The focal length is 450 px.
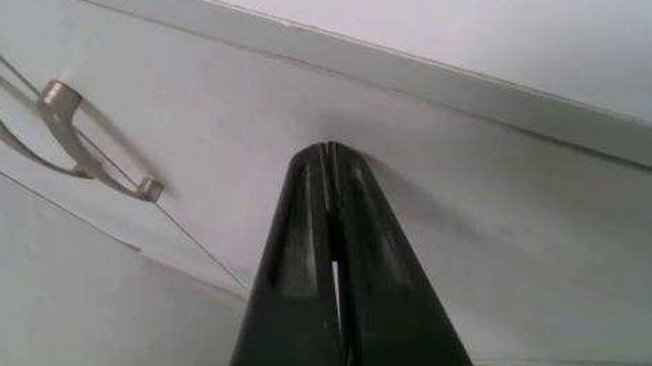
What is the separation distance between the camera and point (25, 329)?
0.867 metres

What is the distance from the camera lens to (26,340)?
0.865 m

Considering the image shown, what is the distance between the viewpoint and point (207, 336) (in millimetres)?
850

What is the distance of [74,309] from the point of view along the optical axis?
87.0 cm

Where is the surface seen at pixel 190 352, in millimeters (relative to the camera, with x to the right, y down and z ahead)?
(-265, 330, 850)

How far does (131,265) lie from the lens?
903 mm

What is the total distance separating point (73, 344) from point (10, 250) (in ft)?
0.830

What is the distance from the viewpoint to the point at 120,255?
2.988ft

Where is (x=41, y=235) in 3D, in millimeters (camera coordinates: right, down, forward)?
(-615, 113, 922)

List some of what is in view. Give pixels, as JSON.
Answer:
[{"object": "handles", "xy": [65, 136]}]

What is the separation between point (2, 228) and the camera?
930 mm

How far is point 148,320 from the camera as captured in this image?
2.830 feet
